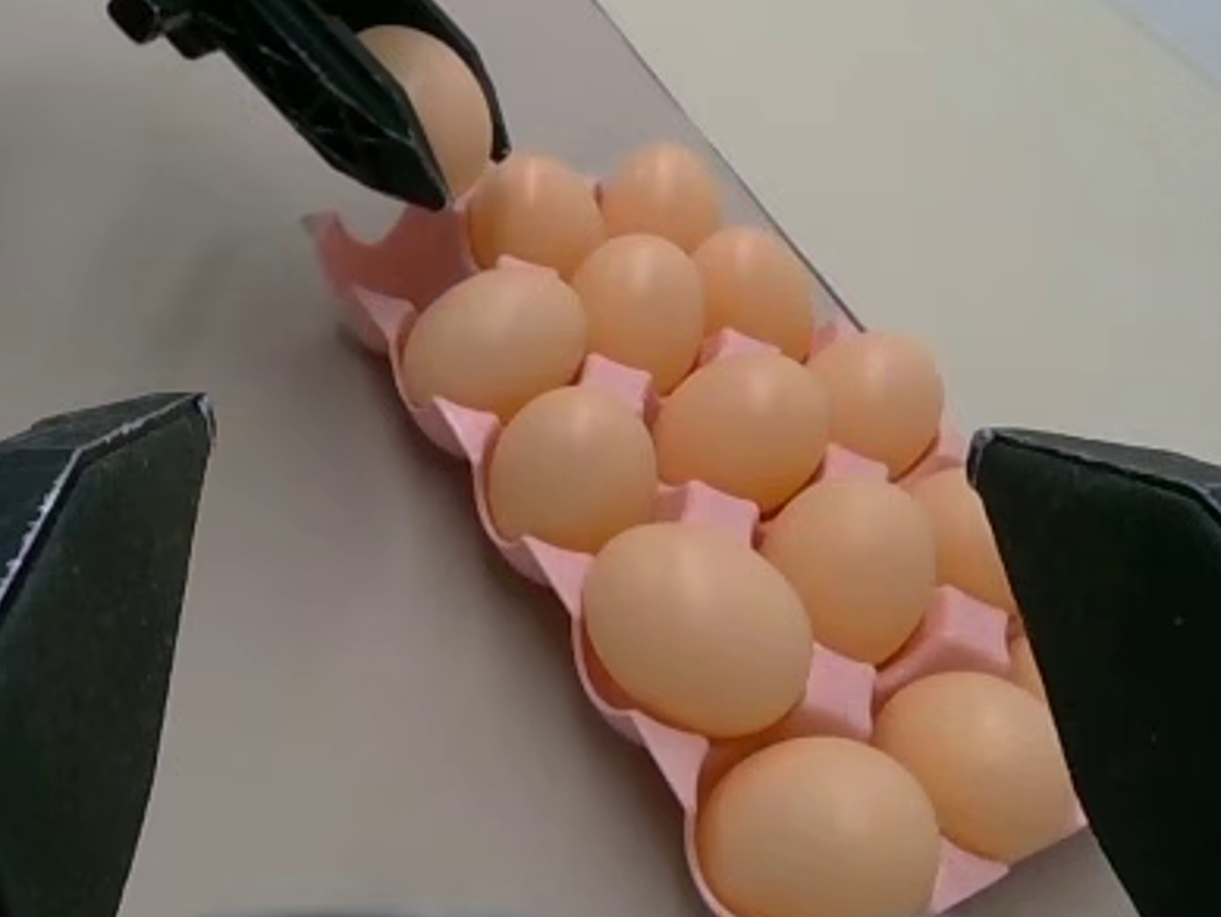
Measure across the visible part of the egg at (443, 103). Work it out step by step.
Actual size ≈ 4.2 cm
Edges: (402, 29), (482, 174)
Size in pixels = √((482 − 402)² + (174 − 29)²) = 166 px
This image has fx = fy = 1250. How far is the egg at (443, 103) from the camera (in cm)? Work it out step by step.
Distance = focal length × actual size ÷ size in pixels = 1250 × 4.2 ÷ 166 = 31.6 cm
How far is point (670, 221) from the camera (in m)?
0.382
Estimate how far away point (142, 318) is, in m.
0.342
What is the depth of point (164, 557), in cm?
9.1
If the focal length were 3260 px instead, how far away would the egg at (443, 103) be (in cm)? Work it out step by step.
Distance = focal length × actual size ÷ size in pixels = 3260 × 4.2 ÷ 166 = 82.5 cm
